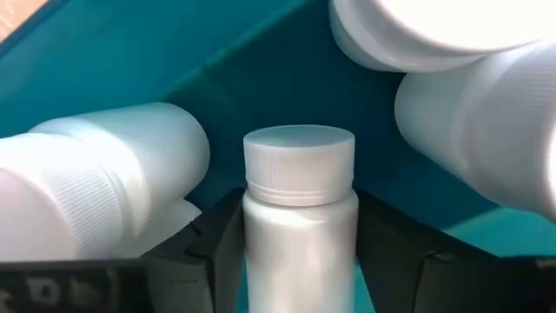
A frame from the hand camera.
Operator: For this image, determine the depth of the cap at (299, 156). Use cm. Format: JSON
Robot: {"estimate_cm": 8}
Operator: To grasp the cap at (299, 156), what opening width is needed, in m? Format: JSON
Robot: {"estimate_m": 0.03}
